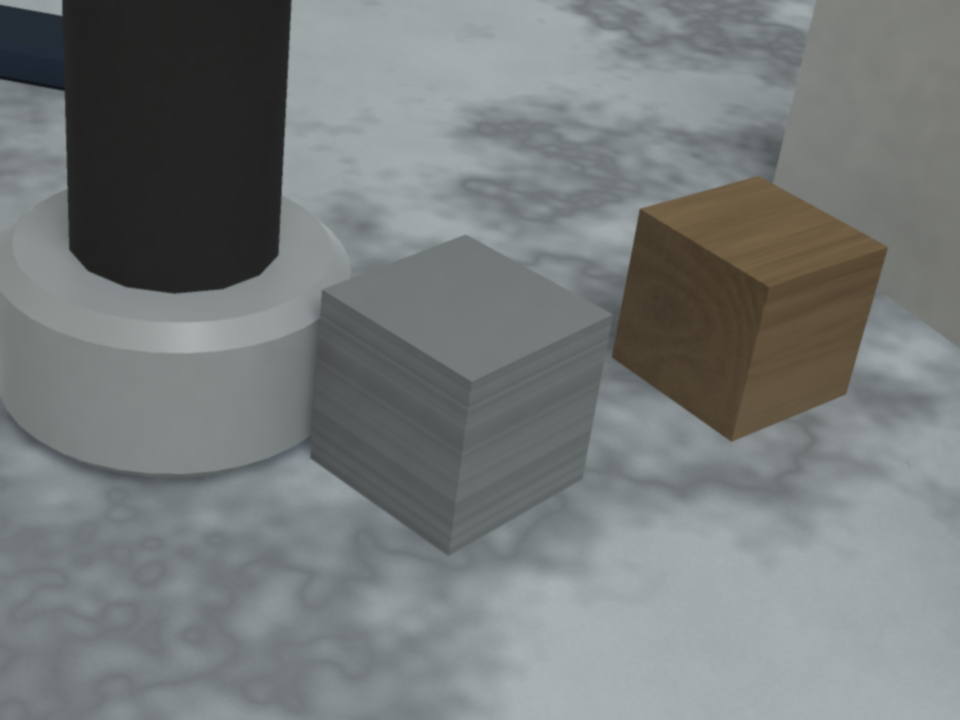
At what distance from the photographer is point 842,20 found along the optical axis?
0.393m

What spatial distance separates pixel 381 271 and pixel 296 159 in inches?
5.40

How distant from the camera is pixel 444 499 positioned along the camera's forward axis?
28.3 cm

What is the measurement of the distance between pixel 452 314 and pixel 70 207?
75 millimetres

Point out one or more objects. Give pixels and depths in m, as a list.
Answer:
- cube (746, 304): 0.317 m

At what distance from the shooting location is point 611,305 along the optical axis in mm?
376

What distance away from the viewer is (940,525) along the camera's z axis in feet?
1.031

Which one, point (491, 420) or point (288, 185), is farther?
point (288, 185)

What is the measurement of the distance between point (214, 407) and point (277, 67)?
0.208ft

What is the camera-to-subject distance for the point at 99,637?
0.260 meters

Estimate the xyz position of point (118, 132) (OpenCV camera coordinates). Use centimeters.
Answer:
(-6.4, -4.0, 27.3)

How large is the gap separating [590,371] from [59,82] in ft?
0.717

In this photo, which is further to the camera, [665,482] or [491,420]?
[665,482]

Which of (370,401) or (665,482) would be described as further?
(665,482)

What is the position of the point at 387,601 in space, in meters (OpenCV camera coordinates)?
(-0.016, 0.043, 0.275)

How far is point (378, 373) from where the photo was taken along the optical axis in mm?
285

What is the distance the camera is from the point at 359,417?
29.3cm

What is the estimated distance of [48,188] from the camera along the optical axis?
15.50 inches
